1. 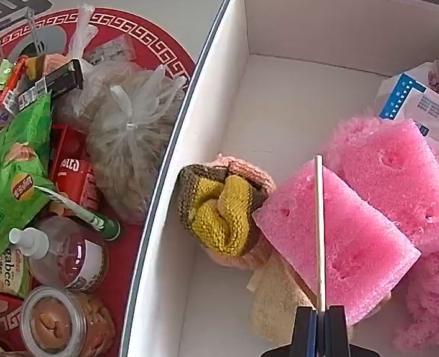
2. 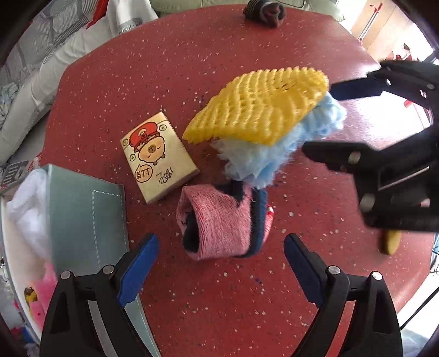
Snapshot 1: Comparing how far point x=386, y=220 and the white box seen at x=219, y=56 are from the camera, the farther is the white box seen at x=219, y=56.
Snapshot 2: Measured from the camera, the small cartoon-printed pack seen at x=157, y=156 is 148 mm away.
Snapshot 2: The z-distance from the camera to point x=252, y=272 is 152 mm.
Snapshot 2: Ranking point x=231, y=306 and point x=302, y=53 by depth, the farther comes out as point x=302, y=53.
